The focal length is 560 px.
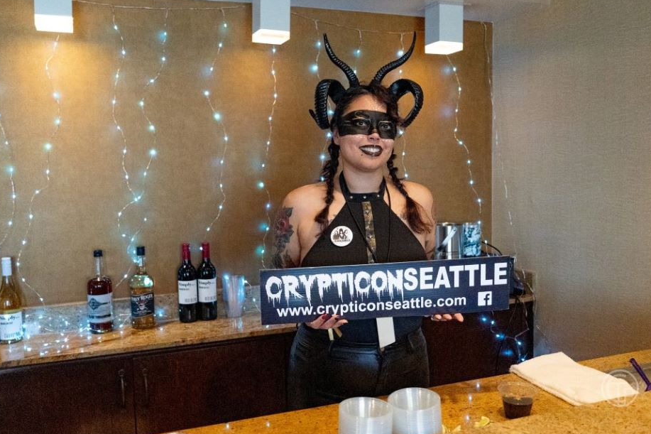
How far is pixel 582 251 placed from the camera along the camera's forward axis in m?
2.62

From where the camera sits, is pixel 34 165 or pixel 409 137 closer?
pixel 34 165

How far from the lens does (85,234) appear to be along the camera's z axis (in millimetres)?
2420

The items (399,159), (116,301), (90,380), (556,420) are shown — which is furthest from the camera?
(399,159)

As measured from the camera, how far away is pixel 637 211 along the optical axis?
7.70 ft

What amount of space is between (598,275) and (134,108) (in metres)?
2.21

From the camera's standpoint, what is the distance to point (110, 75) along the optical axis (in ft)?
7.94

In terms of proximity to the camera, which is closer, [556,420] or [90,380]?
[556,420]

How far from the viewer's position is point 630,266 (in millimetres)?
2391

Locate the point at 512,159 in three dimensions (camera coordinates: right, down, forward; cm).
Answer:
(100, -31, 303)

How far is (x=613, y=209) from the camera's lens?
8.06 feet

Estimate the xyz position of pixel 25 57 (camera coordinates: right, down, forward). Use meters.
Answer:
(-1.25, -0.66, 2.29)

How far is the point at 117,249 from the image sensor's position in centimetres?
247

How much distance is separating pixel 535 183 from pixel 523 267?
453mm

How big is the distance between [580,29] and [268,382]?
6.92 ft

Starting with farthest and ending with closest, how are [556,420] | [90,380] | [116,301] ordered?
[116,301], [90,380], [556,420]

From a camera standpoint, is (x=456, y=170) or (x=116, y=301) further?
(x=456, y=170)

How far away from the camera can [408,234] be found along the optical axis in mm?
1940

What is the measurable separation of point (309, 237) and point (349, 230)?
0.15 meters

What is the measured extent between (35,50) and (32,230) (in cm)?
76

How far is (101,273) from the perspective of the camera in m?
2.41

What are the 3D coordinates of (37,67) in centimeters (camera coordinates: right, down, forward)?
(-121, -63, 231)

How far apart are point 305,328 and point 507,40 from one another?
79.4 inches
